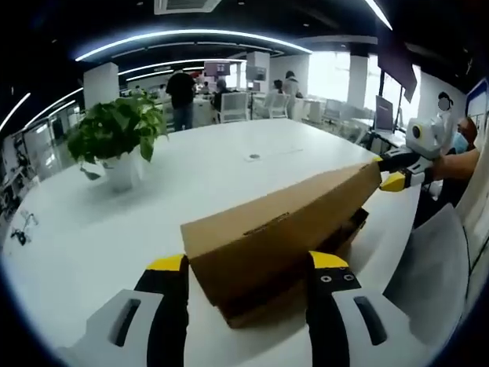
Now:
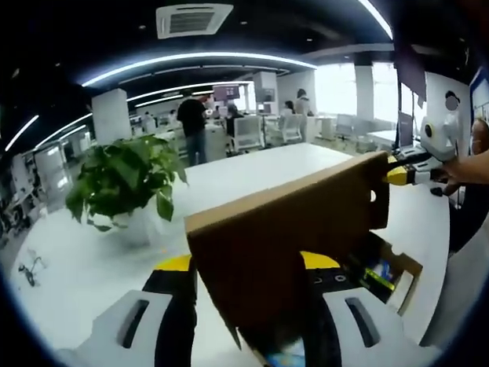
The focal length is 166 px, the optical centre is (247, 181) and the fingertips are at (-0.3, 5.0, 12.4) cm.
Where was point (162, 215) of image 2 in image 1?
[143, 156]
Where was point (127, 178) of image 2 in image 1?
[120, 122]
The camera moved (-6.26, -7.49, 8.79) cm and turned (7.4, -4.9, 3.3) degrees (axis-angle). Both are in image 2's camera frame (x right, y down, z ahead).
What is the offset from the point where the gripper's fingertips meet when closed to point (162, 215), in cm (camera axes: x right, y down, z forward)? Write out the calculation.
Match in image 1: (143, 156)
Lens distortion: too large to triangulate
Estimated depth ≈ 31.6 cm
Right of the camera ≈ -18.3 cm
Down from the camera ≈ 7.2 cm
Offset = (right, down, depth) - fingertips = (-18.3, 7.2, 31.6) - (-0.3, 5.0, 12.4) = (-18.0, 2.2, 19.2) cm
Between the fingers? no
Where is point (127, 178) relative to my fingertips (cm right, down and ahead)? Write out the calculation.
Match in image 1: (120, 122)
Lens distortion: too large to triangulate
Estimated depth ≈ 24.5 cm
Right of the camera ≈ -21.9 cm
Down from the camera ≈ -0.6 cm
Offset = (right, down, depth) - fingertips = (-21.9, -0.6, 24.5) - (-0.3, 5.0, 12.4) = (-21.6, -5.6, 12.1) cm
Between the fingers? no
